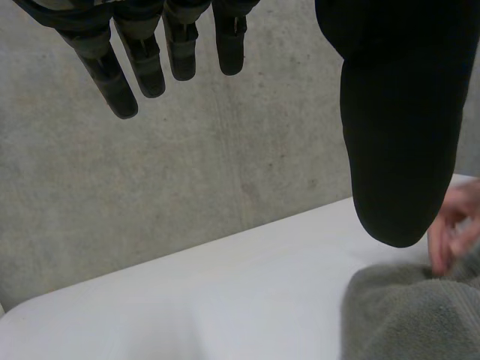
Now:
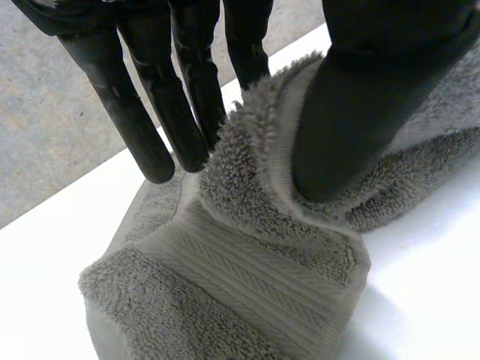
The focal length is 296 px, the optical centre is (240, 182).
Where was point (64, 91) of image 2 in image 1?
[152, 198]
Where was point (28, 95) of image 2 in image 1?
[126, 195]
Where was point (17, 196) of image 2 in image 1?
[84, 266]
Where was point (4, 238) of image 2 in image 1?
[65, 305]
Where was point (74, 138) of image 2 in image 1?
[144, 233]
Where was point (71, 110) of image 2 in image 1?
[151, 212]
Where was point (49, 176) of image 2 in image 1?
[114, 257]
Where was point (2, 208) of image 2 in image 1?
[70, 272]
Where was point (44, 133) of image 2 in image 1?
[125, 224]
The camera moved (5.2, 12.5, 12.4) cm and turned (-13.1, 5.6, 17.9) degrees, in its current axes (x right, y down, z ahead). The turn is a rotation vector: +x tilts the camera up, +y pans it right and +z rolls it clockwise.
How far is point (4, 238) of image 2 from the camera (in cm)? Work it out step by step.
In image 1: (65, 305)
Lens distortion: small
Without the rotation = (65, 305) rotated by (13.1, -5.6, -17.9) degrees = (77, 286)
Parallax in x = 77 - 4 = 73 px
Pixels from centre = 77 - 240 = -163 px
Depth = (focal length × move right - pixels from centre × move ahead) / parallax = (296 × 5.2 - (-163) × 12.4) / 73 = (1539.2 - (-2021.2)) / 73 = 3560.4 / 73 = 48.8 cm
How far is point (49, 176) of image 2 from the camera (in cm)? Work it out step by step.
In image 1: (114, 257)
Lens distortion: small
Without the rotation = (114, 257) rotated by (13.1, -5.6, -17.9) degrees = (105, 230)
Parallax in x = 105 - 49 = 56 px
Pixels from centre = 105 - 240 = -135 px
Depth = (focal length × move right - pixels from centre × move ahead) / parallax = (296 × 5.2 - (-135) × 12.4) / 56 = (1539.2 - (-1674)) / 56 = 3213.2 / 56 = 57.4 cm
